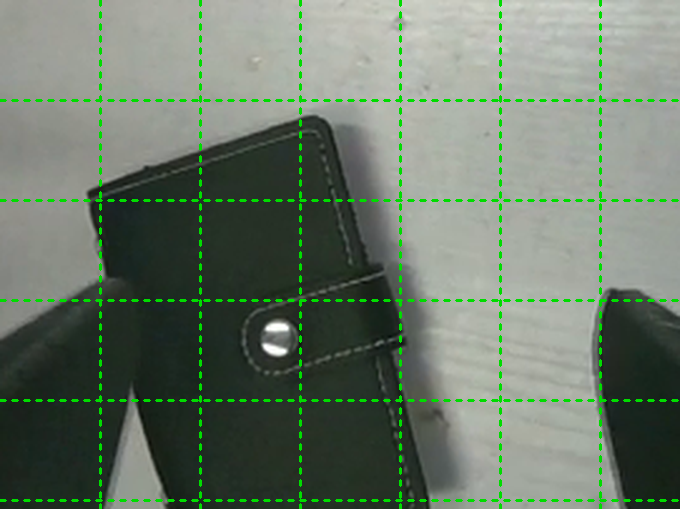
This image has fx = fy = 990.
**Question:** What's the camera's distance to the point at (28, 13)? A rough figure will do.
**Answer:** Around 30 centimeters

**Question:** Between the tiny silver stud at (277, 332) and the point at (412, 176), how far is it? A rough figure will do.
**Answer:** Around 5 centimeters

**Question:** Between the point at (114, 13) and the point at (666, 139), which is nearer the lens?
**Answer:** The point at (666, 139)

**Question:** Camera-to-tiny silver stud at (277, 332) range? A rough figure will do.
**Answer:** Around 25 centimeters

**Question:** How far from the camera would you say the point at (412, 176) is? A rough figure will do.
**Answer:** Around 25 centimeters

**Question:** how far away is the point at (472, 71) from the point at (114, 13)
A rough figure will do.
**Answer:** Around 11 centimeters

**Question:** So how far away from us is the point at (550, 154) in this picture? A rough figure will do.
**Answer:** Around 24 centimeters

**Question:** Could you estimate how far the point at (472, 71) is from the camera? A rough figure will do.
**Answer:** Around 24 centimeters

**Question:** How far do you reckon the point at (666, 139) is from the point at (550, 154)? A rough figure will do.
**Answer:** Around 3 centimeters

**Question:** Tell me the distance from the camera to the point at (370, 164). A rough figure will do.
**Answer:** Around 26 centimeters

